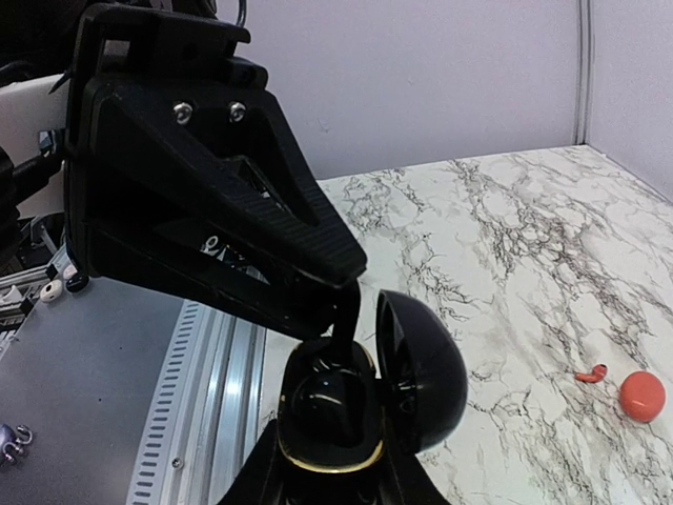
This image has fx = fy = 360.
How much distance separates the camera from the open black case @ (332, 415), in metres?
about 0.070 metres
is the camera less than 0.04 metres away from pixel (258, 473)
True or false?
false
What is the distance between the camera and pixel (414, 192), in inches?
about 23.9 inches
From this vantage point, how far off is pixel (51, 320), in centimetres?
about 49.1 centimetres
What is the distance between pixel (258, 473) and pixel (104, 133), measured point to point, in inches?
about 3.5 inches
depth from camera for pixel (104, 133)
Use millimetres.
about 78 millimetres
